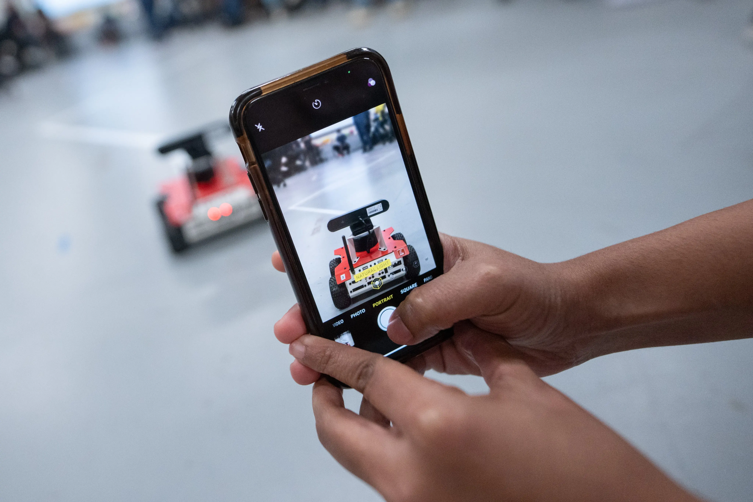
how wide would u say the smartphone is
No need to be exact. 0.08 m.
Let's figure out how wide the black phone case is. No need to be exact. 0.07 m.
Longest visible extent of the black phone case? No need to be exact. 0.14 m.
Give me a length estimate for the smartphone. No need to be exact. 0.14 m.
